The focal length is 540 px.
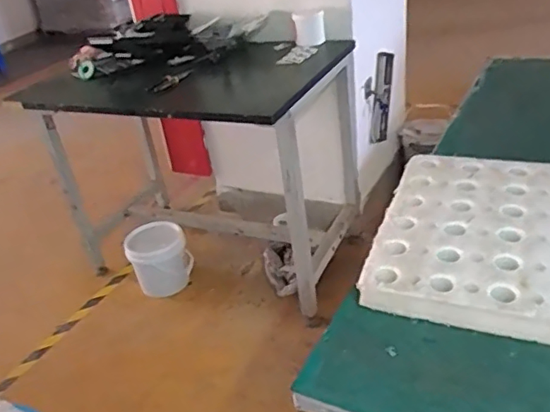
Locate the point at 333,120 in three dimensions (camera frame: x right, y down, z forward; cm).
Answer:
(19.6, -28.8, 183.9)

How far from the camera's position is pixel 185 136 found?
2122 mm

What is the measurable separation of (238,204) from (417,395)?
173.9 centimetres

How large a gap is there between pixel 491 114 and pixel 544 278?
22.87 inches

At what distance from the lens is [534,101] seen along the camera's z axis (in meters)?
1.19

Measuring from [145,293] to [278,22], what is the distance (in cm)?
105.0

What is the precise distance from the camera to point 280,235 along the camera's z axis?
1.93 metres

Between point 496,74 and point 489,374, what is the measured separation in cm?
91.5

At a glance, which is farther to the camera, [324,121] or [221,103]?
[324,121]

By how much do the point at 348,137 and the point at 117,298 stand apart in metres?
1.00

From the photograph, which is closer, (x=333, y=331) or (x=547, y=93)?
(x=333, y=331)

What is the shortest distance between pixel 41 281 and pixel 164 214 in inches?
23.90

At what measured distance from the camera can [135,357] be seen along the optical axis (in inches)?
65.25

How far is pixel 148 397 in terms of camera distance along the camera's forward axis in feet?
5.03

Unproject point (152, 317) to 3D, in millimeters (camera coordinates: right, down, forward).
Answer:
(-415, 378, 1827)

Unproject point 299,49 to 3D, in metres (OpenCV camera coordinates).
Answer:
(0.074, -0.476, 1.654)

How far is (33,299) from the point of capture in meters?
2.30

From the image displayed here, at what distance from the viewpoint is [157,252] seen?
6.201ft

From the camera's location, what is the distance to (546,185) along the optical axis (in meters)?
0.85

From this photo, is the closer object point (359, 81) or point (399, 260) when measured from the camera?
point (399, 260)

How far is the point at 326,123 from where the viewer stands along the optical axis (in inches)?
72.83

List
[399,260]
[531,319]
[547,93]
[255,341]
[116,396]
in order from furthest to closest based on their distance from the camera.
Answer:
[255,341] > [116,396] > [547,93] > [399,260] > [531,319]

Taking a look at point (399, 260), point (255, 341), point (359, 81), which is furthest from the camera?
point (359, 81)
